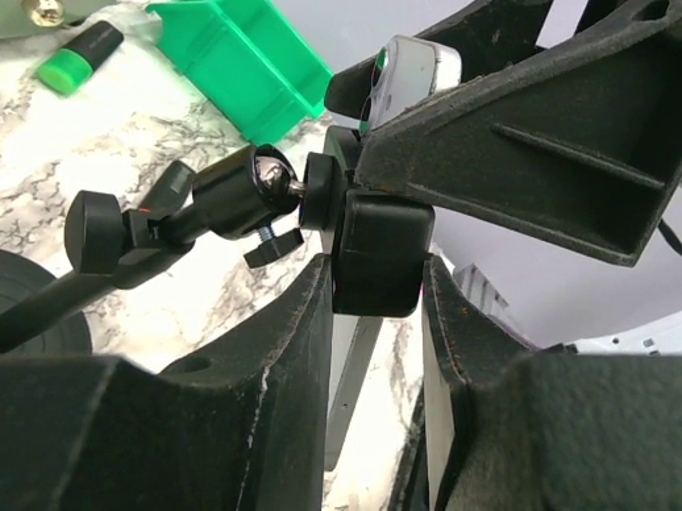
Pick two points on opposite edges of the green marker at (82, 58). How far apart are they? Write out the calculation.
True span ≈ 2.8 cm
Endpoints: (68, 42), (94, 71)
Span in the image = √((94 − 68)² + (71 − 42)²) = 39 px
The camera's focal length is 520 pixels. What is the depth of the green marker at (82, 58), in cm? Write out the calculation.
Distance from the camera = focal length × true span ÷ span in the image = 520 × 2.8 ÷ 39 = 37.3 cm
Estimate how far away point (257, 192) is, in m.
0.158
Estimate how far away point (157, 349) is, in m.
0.329
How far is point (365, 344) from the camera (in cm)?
15.6
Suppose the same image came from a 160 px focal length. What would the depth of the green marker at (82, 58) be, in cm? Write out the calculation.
Distance from the camera = focal length × true span ÷ span in the image = 160 × 2.8 ÷ 39 = 11.5 cm
